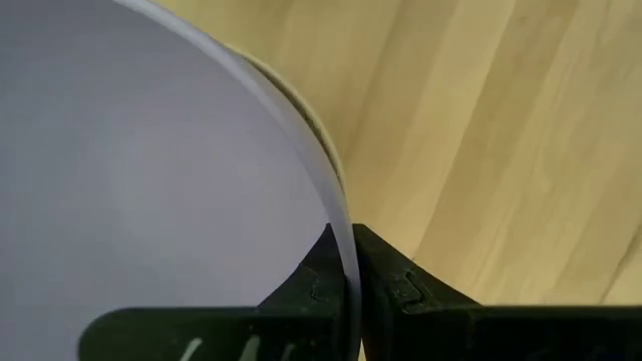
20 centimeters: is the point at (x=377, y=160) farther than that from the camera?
yes
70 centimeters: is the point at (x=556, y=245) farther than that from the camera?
no
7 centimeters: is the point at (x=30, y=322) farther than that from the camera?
yes
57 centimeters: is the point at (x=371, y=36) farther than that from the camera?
no
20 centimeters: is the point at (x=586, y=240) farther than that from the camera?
yes
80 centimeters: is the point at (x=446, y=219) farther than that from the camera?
no
